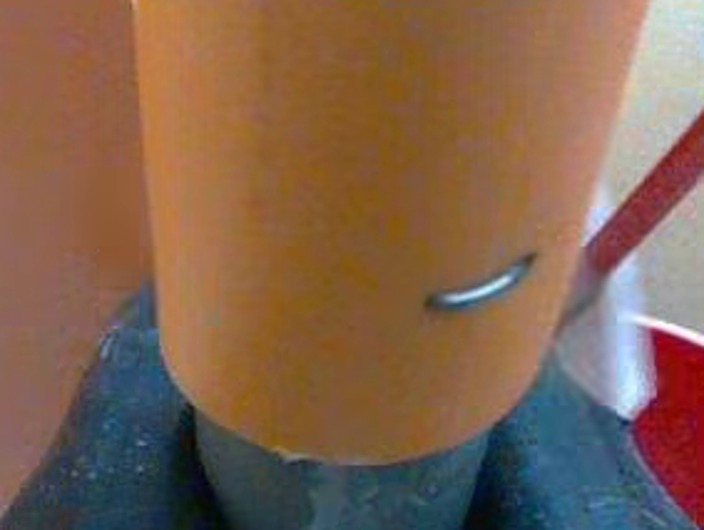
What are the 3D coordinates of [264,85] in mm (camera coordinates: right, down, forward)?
(-5, -10, 56)

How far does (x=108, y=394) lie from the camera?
0.234 feet

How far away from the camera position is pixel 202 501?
68mm

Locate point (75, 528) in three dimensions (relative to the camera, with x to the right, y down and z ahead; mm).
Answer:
(-17, 16, 61)

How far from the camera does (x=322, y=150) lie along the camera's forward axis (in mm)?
57

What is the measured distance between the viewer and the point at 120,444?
0.067 meters

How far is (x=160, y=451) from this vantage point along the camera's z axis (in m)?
0.067

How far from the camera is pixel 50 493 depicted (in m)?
0.064

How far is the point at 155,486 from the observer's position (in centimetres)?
6.5

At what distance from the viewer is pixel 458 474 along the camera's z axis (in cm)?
6.7

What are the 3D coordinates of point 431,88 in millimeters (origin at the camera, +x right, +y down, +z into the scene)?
(4, -9, 54)

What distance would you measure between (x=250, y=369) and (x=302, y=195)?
0.034 ft

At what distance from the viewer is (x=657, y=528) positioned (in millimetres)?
67
